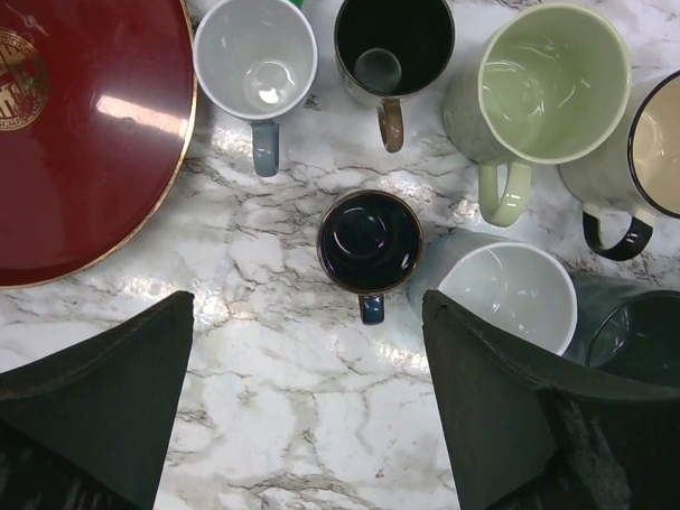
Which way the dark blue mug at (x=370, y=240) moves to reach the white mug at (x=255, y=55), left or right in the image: left.
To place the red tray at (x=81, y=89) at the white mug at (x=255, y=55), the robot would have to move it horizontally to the right in the image.
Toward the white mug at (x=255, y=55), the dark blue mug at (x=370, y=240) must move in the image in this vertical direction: up.
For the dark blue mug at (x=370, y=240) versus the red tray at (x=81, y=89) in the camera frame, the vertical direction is down.
